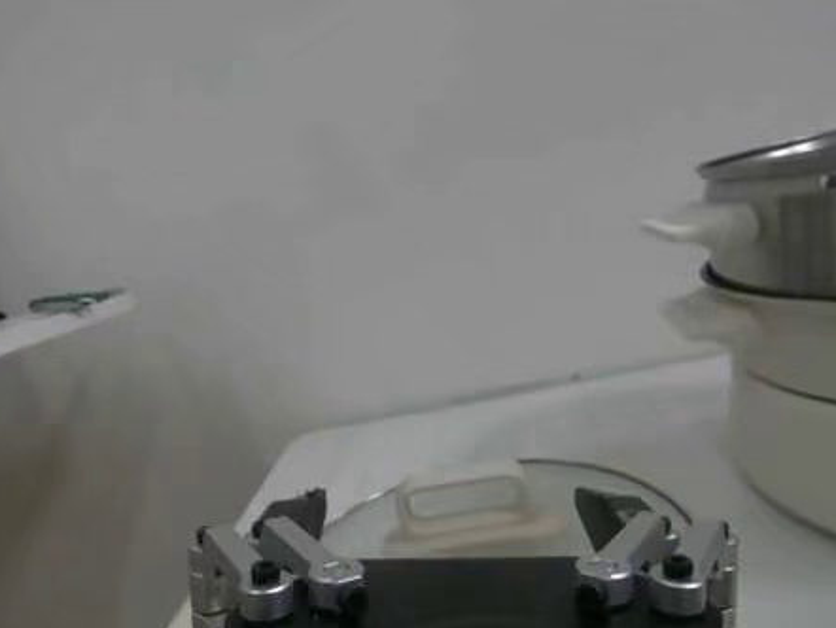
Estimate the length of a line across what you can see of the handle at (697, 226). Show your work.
Physical size ≈ 6.7 cm
Opposite edges: (644, 226), (757, 226)
Size in pixels = 757 − 644 = 113 px
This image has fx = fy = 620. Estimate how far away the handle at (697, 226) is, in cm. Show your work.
Distance from the camera = focal length × physical size / size in pixels = 620 × 6.7 / 113 = 36.8 cm
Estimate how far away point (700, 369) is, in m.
0.664
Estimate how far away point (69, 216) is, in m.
0.736
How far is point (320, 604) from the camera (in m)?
0.165
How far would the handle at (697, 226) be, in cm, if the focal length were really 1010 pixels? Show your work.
Distance from the camera = focal length × physical size / size in pixels = 1010 × 6.7 / 113 = 59.9 cm
